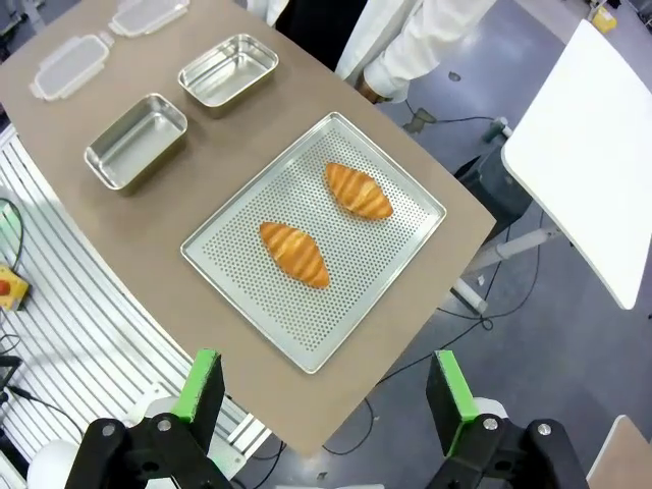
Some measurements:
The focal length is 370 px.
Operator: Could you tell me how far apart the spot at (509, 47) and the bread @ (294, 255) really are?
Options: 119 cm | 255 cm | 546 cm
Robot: 255 cm
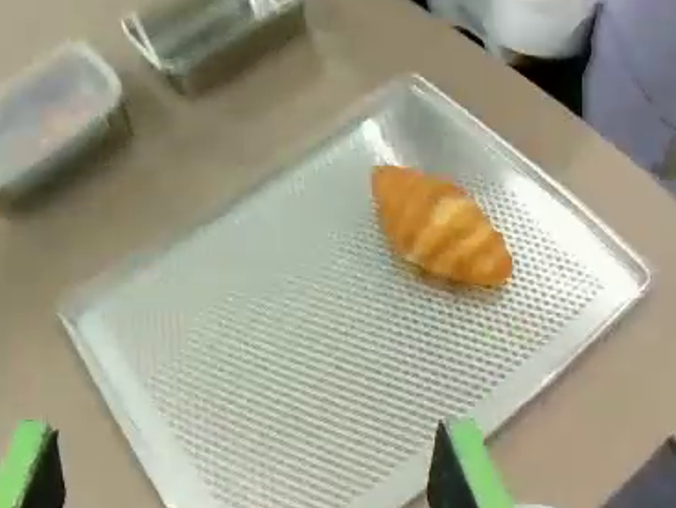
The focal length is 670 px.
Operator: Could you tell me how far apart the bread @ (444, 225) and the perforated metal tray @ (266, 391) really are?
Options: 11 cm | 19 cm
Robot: 19 cm
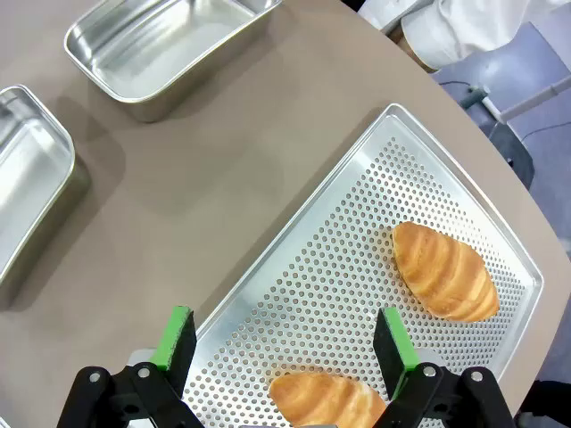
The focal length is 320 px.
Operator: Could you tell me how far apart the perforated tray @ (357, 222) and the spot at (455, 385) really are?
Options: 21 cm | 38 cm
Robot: 21 cm
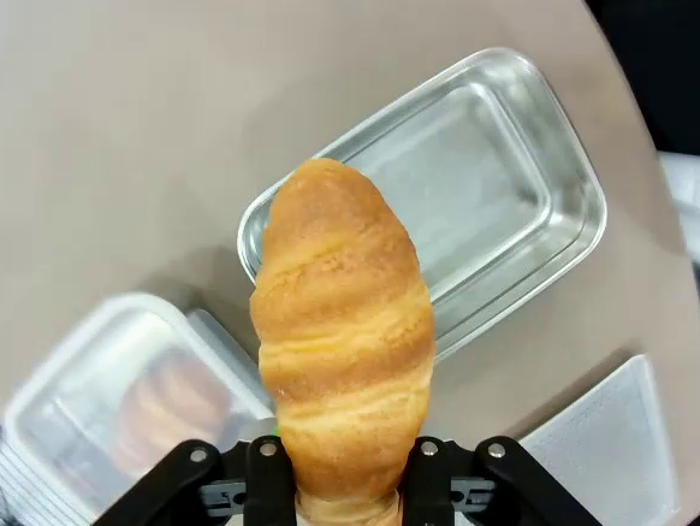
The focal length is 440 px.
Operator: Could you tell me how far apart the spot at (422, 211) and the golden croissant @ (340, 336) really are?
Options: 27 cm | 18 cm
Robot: 18 cm
